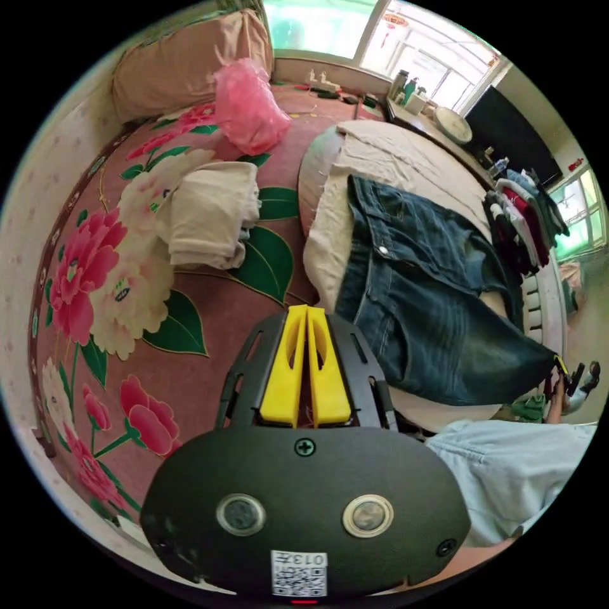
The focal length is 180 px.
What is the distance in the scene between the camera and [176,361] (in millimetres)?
355

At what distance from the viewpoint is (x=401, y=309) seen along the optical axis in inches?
12.93

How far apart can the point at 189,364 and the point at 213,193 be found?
0.38 m

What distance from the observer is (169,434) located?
316 mm

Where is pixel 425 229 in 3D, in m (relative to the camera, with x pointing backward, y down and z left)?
(-0.377, -0.206, -0.307)

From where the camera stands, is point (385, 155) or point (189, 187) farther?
point (385, 155)

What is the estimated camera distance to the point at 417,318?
332 millimetres

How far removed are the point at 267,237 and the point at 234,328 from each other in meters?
0.24

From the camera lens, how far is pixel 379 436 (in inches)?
1.91

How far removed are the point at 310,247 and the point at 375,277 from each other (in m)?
0.14

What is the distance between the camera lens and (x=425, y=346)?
32.6 cm

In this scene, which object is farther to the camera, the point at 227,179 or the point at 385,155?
the point at 385,155

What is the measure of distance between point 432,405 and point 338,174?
2.049 feet

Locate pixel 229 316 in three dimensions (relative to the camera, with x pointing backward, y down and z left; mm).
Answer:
(-384, 18, 176)

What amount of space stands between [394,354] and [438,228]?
0.38 meters

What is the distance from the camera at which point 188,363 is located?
0.36 m

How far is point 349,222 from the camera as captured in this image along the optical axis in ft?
1.19

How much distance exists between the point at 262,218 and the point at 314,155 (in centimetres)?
23.9

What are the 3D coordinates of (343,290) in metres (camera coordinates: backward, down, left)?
(-0.329, -0.035, -0.068)

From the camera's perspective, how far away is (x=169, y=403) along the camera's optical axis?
0.33m
